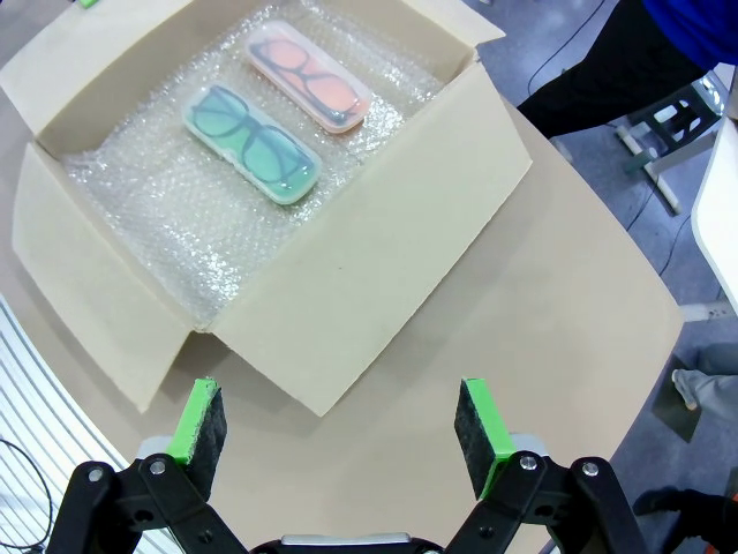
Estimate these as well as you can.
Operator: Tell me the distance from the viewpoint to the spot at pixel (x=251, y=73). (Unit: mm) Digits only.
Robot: 408
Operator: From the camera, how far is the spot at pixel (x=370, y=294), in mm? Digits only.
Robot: 351
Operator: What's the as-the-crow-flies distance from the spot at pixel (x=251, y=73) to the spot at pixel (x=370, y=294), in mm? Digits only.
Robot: 281
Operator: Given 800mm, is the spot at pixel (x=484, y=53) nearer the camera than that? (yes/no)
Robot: no
